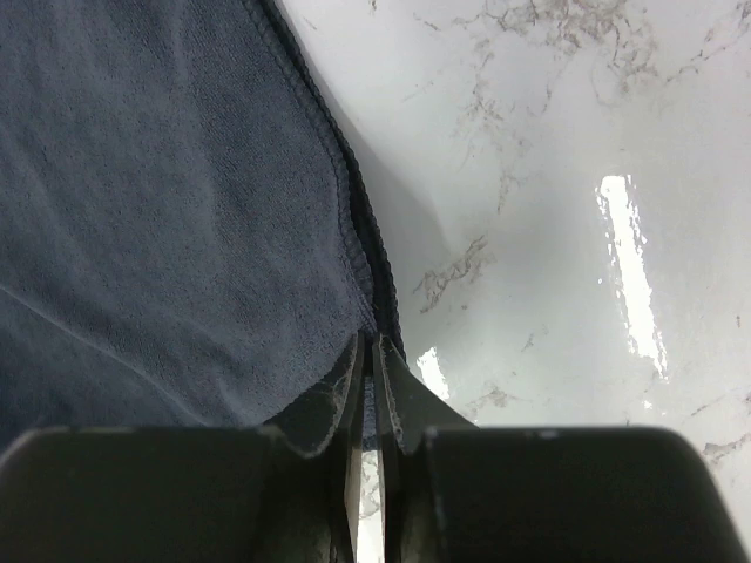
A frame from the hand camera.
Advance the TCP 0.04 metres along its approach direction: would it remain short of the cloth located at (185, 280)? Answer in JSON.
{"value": true}
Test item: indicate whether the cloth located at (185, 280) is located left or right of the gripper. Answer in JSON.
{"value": "left"}
